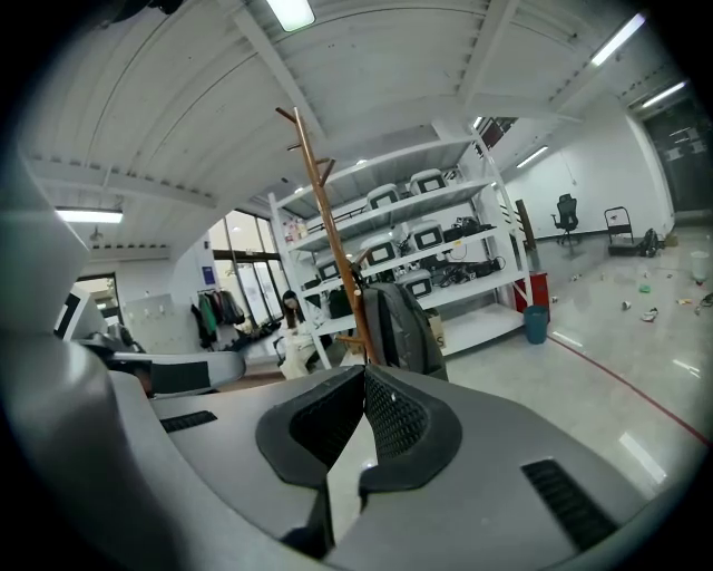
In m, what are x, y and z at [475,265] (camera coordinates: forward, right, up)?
(1.418, 1.068, 0.174)

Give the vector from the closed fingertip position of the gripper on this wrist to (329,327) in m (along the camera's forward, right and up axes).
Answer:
(1.322, -0.285, -0.324)

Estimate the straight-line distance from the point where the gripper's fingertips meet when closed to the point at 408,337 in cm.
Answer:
28.9

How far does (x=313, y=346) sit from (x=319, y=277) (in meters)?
0.69

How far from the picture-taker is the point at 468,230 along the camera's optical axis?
1297mm

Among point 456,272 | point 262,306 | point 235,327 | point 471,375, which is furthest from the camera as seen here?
point 262,306

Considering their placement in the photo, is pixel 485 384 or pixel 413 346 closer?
pixel 413 346

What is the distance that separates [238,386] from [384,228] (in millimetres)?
2835

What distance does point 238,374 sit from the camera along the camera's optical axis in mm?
109

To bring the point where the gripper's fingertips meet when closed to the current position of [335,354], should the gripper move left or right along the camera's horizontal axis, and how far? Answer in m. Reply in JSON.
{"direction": "left", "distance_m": 0.311}

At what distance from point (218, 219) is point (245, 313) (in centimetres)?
329.6

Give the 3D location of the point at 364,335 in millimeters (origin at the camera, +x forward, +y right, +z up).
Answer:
(469, 7, -146)

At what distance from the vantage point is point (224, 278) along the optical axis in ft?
13.23

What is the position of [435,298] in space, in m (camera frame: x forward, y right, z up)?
(1.315, 0.595, -0.116)

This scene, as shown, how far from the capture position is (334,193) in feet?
5.05

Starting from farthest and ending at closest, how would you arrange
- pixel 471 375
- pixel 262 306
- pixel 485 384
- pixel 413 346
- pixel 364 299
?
pixel 262 306
pixel 471 375
pixel 485 384
pixel 364 299
pixel 413 346

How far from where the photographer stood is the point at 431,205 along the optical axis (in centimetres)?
144.2

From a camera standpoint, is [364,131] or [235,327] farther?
[235,327]

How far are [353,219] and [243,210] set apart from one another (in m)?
6.40

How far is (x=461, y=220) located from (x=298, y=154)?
2.13 meters

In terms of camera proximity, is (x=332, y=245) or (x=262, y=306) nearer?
(x=332, y=245)

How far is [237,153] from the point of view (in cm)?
140.5

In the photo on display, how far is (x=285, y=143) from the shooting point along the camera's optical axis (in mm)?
1594

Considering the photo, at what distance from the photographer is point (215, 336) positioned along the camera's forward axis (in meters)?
2.80

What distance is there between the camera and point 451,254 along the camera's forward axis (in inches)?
69.41

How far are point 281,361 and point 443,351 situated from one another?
5.050 ft

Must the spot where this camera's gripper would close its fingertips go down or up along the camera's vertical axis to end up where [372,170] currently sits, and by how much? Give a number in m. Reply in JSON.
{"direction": "up", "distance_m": 1.050}
